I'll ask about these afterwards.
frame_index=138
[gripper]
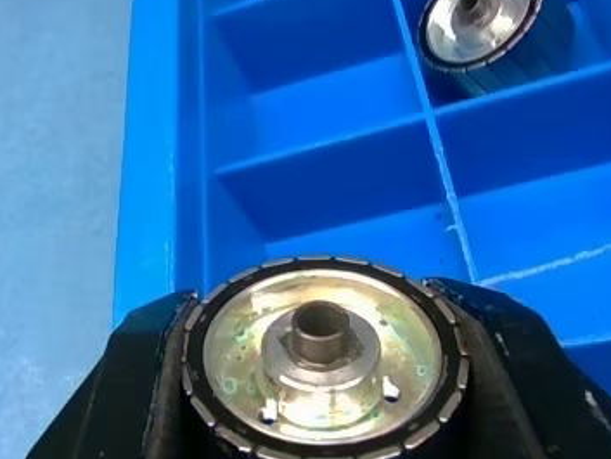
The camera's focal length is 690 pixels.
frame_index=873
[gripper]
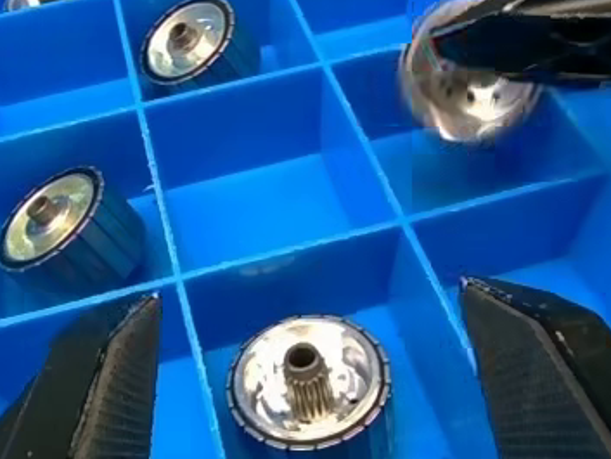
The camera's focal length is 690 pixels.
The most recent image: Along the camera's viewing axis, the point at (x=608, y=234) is 17.3 cm out.
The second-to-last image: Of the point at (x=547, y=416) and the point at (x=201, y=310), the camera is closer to the point at (x=547, y=416).
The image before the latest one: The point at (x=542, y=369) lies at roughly 7.8 cm from the camera.
